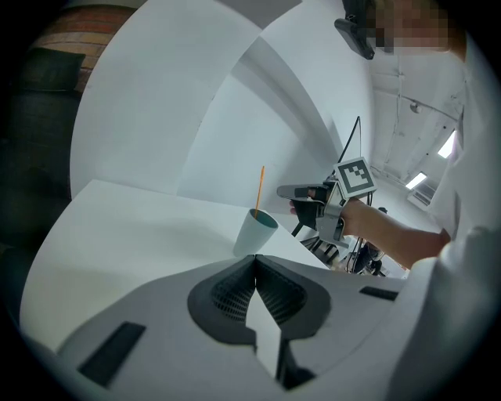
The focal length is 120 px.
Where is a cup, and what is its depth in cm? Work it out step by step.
Pixel: (256, 232)
Endpoints: (240, 229), (265, 241)
Apparent size = √((265 - 240)² + (241 - 229)²) = 28 px
True size ≈ 6.4 cm
Depth = focal length × true size / apparent size = 120 × 6.4 / 28 = 27.4 cm
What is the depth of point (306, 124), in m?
0.773
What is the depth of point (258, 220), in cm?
31.3
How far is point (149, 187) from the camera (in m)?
0.322
